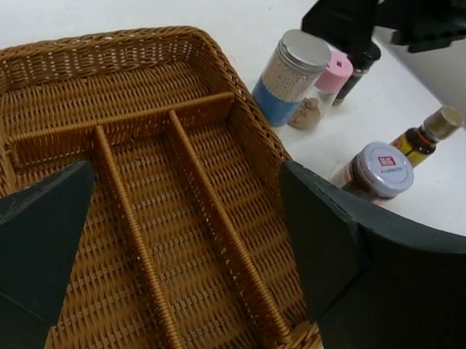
<question>Tell me whether the jaws would still fall short of the brown wicker tray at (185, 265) once pushed 0.07 m along their axis. Return a boolean.</question>
<answer>false</answer>
